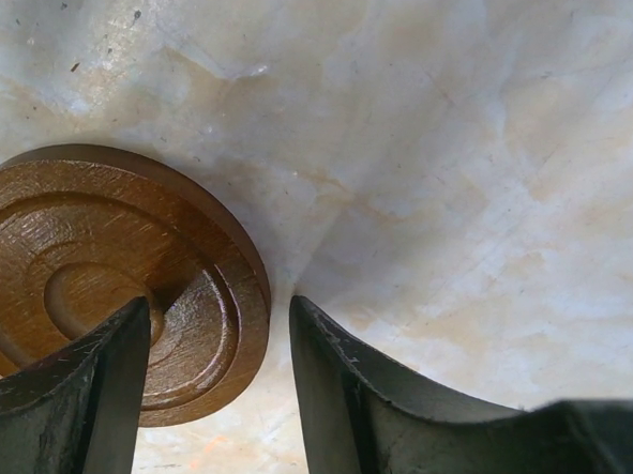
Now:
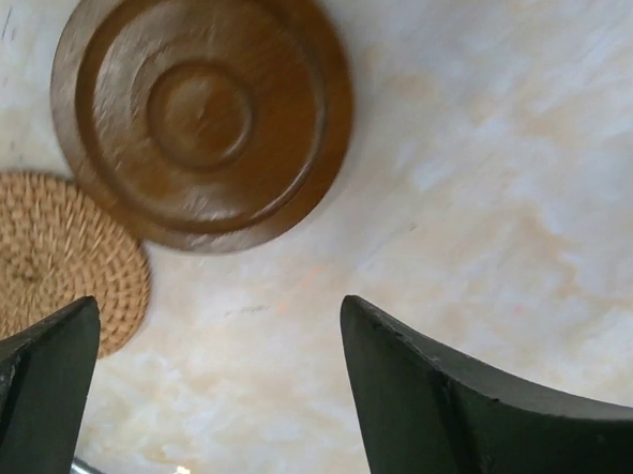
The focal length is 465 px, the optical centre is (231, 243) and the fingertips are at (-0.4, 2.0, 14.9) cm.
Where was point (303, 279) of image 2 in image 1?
[209, 446]
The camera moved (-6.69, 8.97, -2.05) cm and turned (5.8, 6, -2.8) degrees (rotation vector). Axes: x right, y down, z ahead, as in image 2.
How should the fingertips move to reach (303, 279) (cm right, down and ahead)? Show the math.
Same point in image 1: (209, 446)
Lens distortion: small
Corrected for the turn = (209, 446) rotated by (-5.8, -6, 2.8) degrees = (146, 505)
Parallax in y = 505 - 279 = 226 px
Pixels from centre = 505 - 243 = 262 px
Depth = (focal length · move down - pixels from centre · move ahead) / parallax = (465 · 8.97 - 262 · (-2.05)) / 226 = (4171.05 - (-537.1)) / 226 = 4708.15 / 226 = 20.8 cm
Right of the camera = (x - centre x) · depth / focal length = (303 - 231) · 20.8 / 465 = 3.2 cm
Down from the camera = (y - centre y) · depth / focal length = (279 - 243) · 20.8 / 465 = 1.6 cm
From the fingertips = (right, down, depth) - fingertips = (3.2, 1.6, 20.8) - (-0.4, 2.0, 14.9) = (3.6, -0.4, 5.9) cm
Between the fingers? no
